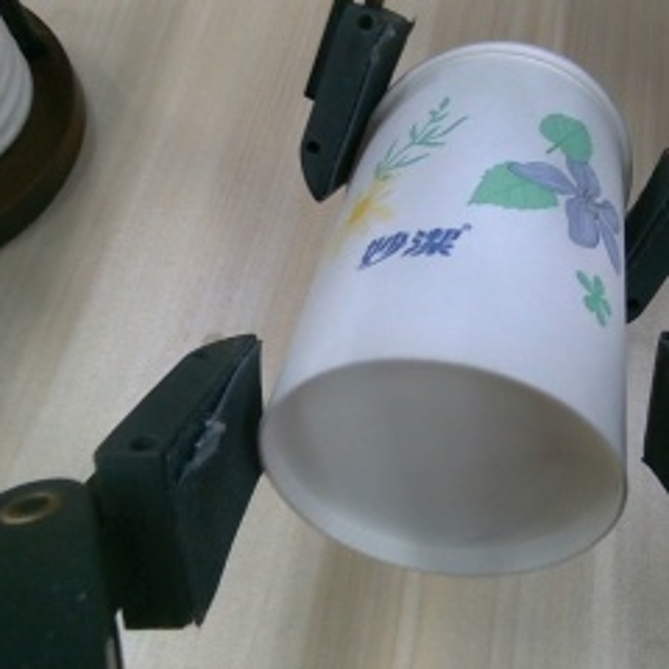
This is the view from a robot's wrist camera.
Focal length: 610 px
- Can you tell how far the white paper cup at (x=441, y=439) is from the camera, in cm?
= 8.6
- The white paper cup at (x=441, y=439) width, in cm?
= 4.8
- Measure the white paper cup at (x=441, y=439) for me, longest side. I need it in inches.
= 3.9
